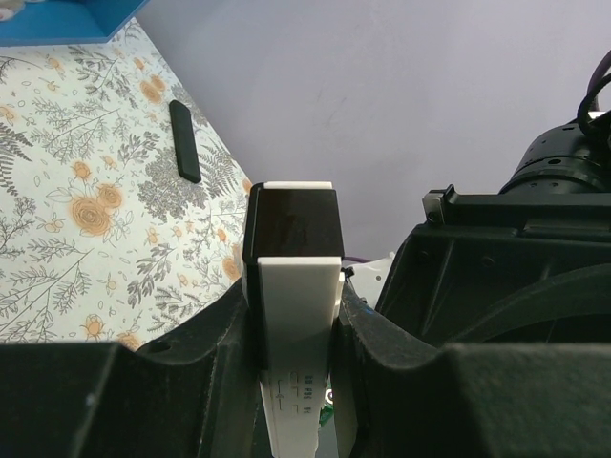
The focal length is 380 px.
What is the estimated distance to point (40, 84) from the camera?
40.5 centimetres

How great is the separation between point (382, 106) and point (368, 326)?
2.182ft

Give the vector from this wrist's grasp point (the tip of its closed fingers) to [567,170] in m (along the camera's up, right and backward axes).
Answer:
(0.049, 0.135, -0.034)

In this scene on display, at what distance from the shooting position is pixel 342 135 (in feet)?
2.37

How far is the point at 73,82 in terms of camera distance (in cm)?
45.0

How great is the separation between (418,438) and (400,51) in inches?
27.71

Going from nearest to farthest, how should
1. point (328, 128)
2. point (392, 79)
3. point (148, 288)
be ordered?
point (148, 288), point (392, 79), point (328, 128)

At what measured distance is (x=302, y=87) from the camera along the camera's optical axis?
0.70 m

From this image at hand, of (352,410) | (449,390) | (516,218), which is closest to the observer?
(449,390)

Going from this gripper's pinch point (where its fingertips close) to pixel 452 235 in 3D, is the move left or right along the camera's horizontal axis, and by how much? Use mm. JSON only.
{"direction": "right", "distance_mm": 70}

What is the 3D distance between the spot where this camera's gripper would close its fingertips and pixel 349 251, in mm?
700

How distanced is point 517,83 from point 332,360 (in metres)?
0.70

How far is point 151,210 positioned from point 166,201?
0.04 m

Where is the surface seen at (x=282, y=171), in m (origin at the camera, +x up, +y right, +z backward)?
(0.127, -0.033, -0.779)

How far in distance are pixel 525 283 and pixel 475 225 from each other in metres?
0.04

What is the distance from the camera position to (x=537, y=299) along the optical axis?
0.13m

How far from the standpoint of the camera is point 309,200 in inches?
3.69

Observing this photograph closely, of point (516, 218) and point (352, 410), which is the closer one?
point (352, 410)

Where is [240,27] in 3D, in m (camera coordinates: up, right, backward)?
(0.369, -0.104, -0.667)

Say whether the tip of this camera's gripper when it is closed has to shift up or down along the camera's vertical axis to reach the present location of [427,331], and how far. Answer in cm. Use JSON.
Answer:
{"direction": "down", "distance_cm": 2.0}

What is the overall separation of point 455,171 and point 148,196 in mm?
554

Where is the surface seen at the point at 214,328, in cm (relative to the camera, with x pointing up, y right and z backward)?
(-2.2, -1.9, -8.6)

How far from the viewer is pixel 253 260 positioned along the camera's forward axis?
8.2 centimetres

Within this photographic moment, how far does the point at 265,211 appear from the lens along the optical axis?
0.300ft

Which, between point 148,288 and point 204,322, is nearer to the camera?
point 204,322

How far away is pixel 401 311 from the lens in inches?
6.19
